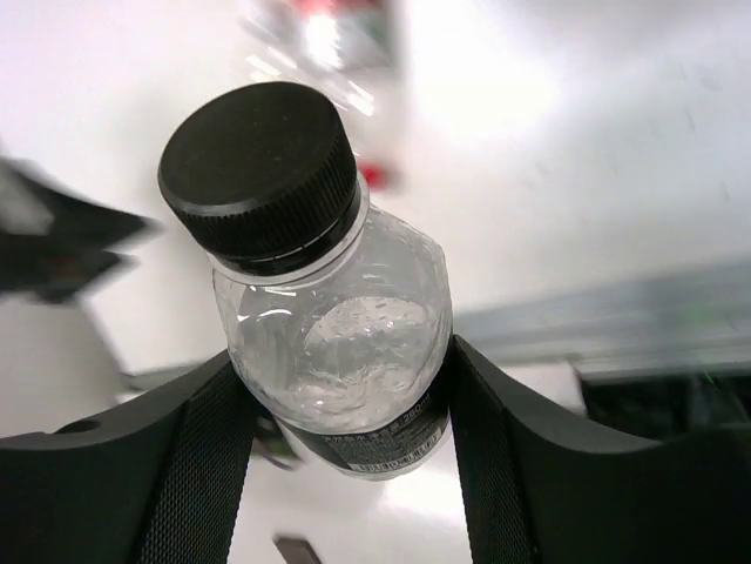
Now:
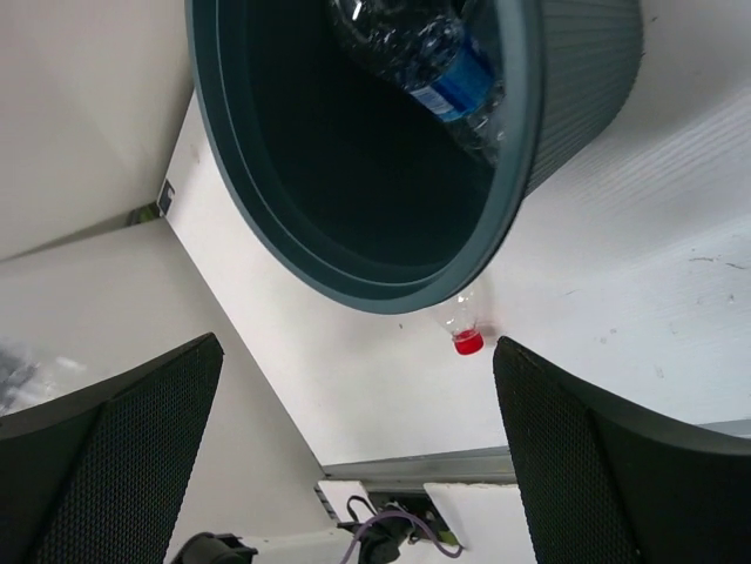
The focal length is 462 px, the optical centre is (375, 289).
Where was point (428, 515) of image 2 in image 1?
[263, 422]
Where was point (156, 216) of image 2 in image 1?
out of view
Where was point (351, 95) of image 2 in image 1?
out of view
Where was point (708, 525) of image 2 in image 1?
on the gripper
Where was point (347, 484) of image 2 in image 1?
hidden
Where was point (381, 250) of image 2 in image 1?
out of view
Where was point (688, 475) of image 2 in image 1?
on the gripper
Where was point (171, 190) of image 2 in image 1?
out of view
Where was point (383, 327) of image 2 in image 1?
hidden
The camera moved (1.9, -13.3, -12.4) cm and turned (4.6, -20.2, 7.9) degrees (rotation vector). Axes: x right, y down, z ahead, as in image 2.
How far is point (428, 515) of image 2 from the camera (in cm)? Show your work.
In image 1: (263, 422)
Lens distortion: small
Corrected for the turn = (263, 422) rotated by (-4.6, 20.2, -7.9) degrees = (449, 464)
Disparity in y = 464 - 515 = -51 px
Pixels from centre = 464 - 289 = 175 px
Depth = (focal length · move down - pixels from centre · move ahead) / disparity = (462 · (-13.3) - 175 · (-12.4)) / (-51) = (-6144.6 - (-2170)) / (-51) = -3974.6 / (-51) = 77.9 cm
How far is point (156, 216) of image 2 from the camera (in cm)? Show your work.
In image 1: out of view, so can't triangulate
Depth ≈ 108.3 cm
